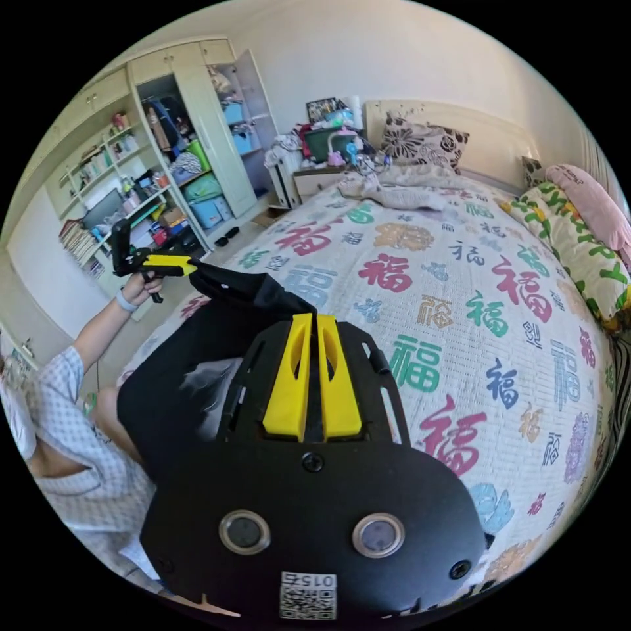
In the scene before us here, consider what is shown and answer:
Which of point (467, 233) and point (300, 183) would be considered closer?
point (467, 233)

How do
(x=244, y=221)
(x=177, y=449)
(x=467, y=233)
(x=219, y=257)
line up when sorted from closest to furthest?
1. (x=177, y=449)
2. (x=467, y=233)
3. (x=219, y=257)
4. (x=244, y=221)

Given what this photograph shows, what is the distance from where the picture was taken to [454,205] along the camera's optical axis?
0.566m

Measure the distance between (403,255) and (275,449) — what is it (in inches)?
19.01

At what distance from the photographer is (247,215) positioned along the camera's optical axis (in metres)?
1.924

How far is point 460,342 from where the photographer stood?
0.259 meters

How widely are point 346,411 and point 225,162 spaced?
2316 mm

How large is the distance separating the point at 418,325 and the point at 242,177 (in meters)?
2.315

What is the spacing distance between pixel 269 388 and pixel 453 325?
343 millimetres

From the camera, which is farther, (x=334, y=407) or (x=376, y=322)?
(x=376, y=322)

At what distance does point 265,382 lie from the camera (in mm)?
73

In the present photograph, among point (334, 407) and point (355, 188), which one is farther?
point (355, 188)

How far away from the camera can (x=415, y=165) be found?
833 millimetres

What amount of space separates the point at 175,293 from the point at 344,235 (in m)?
1.696

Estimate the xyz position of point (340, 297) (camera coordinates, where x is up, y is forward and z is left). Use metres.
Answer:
(0.044, 0.381, -0.051)

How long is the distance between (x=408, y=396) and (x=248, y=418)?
9.96 inches

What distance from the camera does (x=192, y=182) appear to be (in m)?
1.314

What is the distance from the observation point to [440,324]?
0.290m

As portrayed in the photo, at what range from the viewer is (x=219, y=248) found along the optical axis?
1746mm

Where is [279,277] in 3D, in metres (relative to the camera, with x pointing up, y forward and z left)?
(0.107, 0.464, 0.095)

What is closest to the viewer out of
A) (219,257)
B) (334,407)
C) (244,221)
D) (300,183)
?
(334,407)

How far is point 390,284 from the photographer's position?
1.228ft

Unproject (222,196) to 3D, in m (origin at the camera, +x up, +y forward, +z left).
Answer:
(1.350, 1.638, 1.035)
